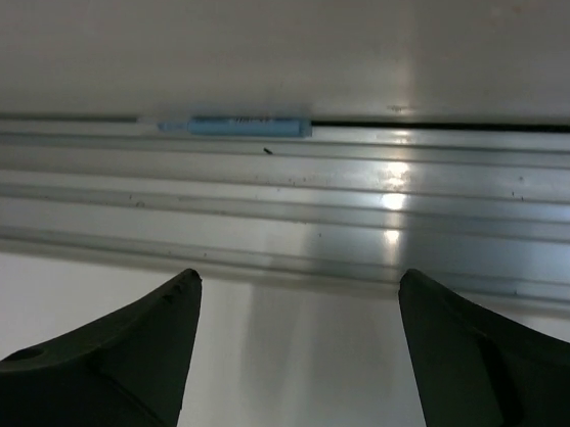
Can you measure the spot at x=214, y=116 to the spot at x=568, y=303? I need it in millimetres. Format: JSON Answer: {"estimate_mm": 210}
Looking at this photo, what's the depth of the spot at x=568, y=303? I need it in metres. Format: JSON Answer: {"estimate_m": 0.172}
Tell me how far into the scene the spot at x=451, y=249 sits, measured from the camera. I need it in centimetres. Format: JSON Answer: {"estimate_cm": 19.0}
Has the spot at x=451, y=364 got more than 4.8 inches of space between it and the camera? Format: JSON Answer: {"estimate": false}
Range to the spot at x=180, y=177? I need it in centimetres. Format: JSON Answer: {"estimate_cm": 24.1}
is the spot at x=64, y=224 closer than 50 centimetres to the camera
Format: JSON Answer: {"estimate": true}
